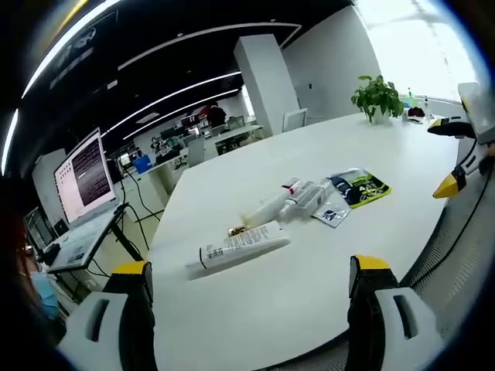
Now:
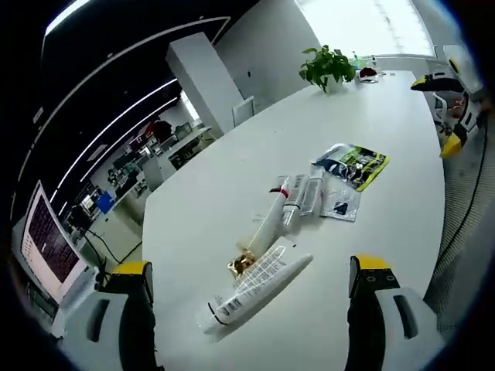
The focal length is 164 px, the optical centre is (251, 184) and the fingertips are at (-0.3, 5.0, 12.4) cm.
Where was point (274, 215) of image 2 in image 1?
[276, 204]
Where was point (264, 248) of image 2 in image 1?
[259, 224]
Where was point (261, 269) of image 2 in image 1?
[249, 236]
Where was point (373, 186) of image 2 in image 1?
[365, 207]
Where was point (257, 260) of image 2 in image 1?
[249, 229]
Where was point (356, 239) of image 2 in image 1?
[330, 240]
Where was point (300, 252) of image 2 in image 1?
[282, 234]
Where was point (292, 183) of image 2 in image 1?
[301, 186]
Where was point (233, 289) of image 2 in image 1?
[223, 242]
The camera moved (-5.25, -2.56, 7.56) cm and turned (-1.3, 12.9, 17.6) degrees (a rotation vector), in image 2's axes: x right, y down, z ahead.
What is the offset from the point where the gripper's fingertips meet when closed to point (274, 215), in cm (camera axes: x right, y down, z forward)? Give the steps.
In image 1: (276, 204)
Lens distortion: small
Without the rotation = (276, 204) rotated by (1.3, -12.9, -17.6) degrees = (244, 197)
Parallax in x = 244 - 274 = -30 px
Pixels from centre = 244 - 251 = -7 px
Depth = (focal length × move right - pixels from centre × move ahead) / parallax = (164 × (-5.25) - (-7) × 7.56) / (-30) = (-861 - (-52.92)) / (-30) = -808.08 / (-30) = 26.9 cm
Right of the camera ≈ 3.9 cm
Down from the camera ≈ 5.2 cm
From the fingertips = (right, down, depth) - fingertips = (3.9, 5.2, 26.9) - (-0.3, 5.0, 12.4) = (4.2, 0.2, 14.5) cm
Between the fingers? no
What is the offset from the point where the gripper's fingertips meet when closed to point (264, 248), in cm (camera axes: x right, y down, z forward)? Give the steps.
In image 1: (259, 224)
Lens distortion: small
Without the rotation = (259, 224) rotated by (1.3, -12.9, -17.6) degrees = (234, 222)
Parallax in x = 234 - 264 = -30 px
Pixels from centre = 234 - 251 = -17 px
Depth = (focal length × move right - pixels from centre × move ahead) / parallax = (164 × (-5.25) - (-17) × 7.56) / (-30) = (-861 - (-128.52)) / (-30) = -732.48 / (-30) = 24.4 cm
Right of the camera ≈ 2.2 cm
Down from the camera ≈ 10.1 cm
From the fingertips = (right, down, depth) - fingertips = (2.2, 10.1, 24.4) - (-0.3, 5.0, 12.4) = (2.5, 5.1, 12.0) cm
Between the fingers? no
